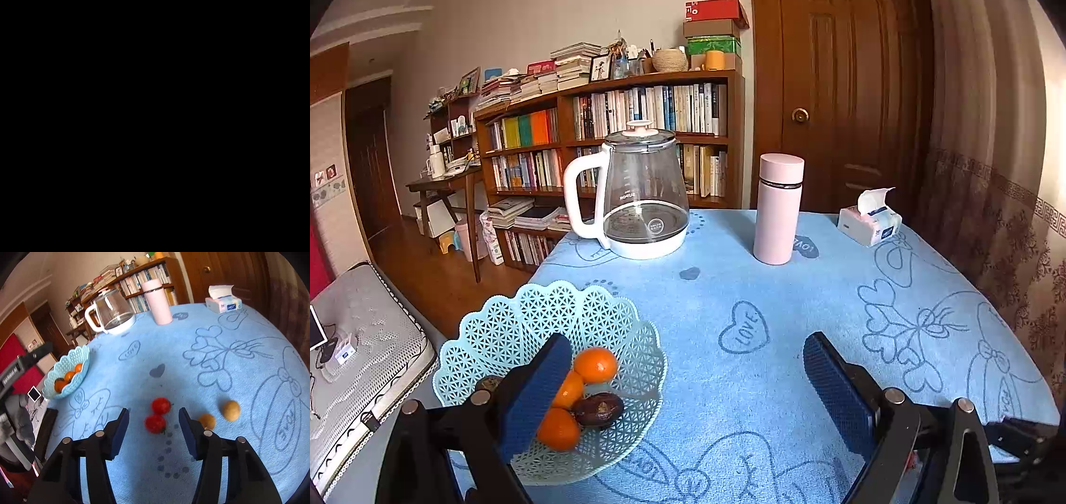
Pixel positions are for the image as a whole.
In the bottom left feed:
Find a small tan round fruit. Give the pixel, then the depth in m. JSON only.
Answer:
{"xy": [207, 421], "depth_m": 0.126}

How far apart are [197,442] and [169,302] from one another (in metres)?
1.186

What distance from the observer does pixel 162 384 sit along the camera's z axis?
0.211 m

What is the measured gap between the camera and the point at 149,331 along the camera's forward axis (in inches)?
14.25

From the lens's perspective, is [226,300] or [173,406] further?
[226,300]

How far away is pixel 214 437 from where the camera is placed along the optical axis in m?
0.068

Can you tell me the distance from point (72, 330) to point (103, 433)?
261.7cm

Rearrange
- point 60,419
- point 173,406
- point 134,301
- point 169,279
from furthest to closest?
point 134,301, point 169,279, point 60,419, point 173,406

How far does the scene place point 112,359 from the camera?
1.056ft

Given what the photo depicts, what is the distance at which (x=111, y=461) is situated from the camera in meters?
0.136

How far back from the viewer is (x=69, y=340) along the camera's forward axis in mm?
4039

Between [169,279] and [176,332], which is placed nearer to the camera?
[176,332]

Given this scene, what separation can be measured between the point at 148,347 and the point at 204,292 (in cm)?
104.7

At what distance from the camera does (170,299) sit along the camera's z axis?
92.8 centimetres

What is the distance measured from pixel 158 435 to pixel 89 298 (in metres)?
1.998

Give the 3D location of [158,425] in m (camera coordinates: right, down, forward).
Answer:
(0.006, 0.057, 0.143)

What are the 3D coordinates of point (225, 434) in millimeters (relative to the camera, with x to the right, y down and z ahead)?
(91, 70, 121)

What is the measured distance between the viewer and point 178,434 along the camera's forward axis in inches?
5.66
